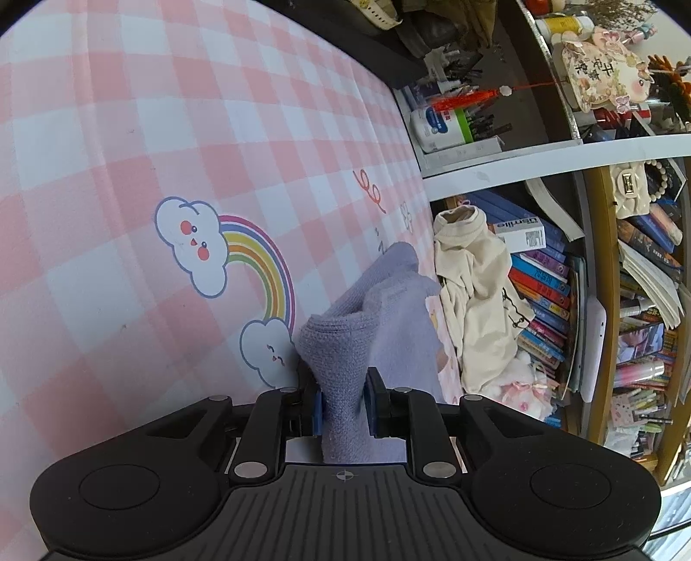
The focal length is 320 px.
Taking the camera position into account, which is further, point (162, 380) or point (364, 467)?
point (162, 380)

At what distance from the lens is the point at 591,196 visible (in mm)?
462

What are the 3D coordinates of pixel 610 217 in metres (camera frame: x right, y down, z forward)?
(0.446, -0.137, 0.398)

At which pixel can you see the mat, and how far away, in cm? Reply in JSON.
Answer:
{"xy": [130, 151], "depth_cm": 8.7}

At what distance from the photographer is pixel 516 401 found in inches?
20.23

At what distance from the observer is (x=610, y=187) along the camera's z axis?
377 millimetres

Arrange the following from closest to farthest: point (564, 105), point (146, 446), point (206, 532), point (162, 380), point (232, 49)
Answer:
1. point (206, 532)
2. point (146, 446)
3. point (162, 380)
4. point (232, 49)
5. point (564, 105)

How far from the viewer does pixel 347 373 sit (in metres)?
0.128

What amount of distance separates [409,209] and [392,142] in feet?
0.305

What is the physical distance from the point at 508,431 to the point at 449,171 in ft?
1.606

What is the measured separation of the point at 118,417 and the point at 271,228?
111 mm

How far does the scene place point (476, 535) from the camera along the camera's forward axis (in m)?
0.040

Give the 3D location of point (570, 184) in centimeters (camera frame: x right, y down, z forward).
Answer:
(47.0, -23.8, 52.6)

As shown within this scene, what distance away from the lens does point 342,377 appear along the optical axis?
0.128 metres

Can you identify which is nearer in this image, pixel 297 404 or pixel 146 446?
pixel 146 446

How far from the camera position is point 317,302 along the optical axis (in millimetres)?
181

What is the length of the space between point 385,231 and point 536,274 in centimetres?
42.1

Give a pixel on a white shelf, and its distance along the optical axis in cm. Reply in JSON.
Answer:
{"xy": [540, 164], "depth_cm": 40.6}

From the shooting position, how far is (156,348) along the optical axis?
0.092 m
